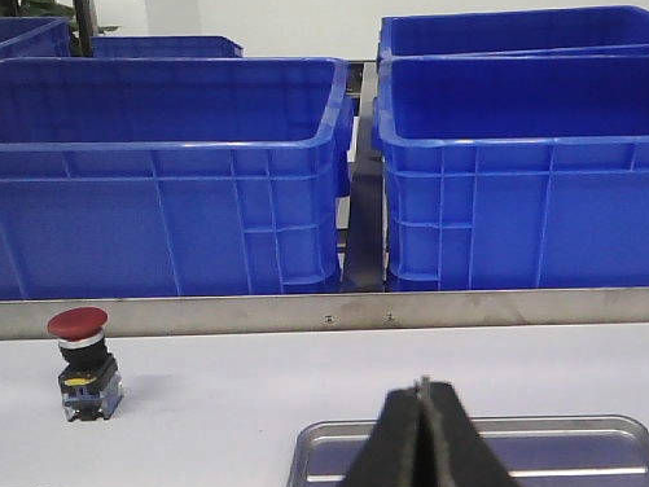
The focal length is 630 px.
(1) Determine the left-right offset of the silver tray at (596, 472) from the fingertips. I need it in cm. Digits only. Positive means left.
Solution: -11.5
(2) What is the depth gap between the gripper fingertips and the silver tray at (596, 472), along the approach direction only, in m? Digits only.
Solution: 0.231
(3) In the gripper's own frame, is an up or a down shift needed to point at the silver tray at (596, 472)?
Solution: down
